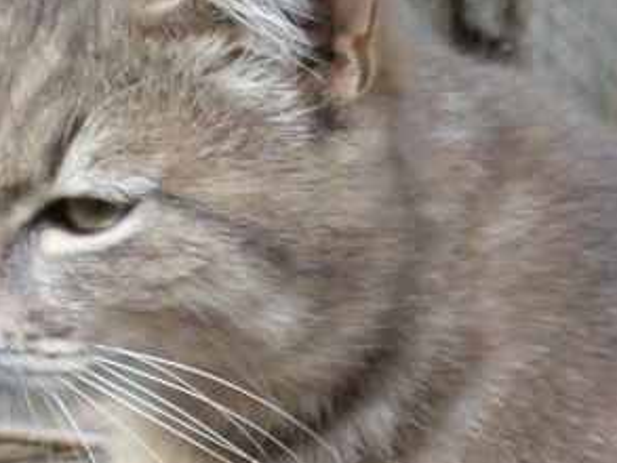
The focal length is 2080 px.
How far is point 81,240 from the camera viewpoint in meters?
2.59

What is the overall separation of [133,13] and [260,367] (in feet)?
1.58

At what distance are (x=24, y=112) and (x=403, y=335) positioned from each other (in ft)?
1.85

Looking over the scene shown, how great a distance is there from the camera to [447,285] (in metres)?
2.72

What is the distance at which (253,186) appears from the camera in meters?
2.61

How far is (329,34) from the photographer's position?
260cm

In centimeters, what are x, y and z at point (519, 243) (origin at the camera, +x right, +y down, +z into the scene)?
(28, 2, 278)

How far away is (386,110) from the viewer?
2.68m

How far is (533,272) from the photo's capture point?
2.77m

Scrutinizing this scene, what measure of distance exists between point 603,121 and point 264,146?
941 mm

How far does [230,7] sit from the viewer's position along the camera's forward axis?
260cm

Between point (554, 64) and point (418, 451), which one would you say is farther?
point (554, 64)

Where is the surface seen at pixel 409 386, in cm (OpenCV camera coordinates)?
(13, 20, 272)

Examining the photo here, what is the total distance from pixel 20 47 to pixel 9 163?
18 centimetres

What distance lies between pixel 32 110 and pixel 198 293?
324 mm

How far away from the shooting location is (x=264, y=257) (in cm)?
260

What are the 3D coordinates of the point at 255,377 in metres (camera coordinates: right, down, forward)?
(-0.07, 0.19, 2.66)

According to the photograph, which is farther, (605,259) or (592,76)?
(592,76)

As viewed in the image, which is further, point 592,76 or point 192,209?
point 592,76

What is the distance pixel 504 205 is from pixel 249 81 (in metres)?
0.40

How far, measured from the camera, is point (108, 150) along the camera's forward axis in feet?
8.56
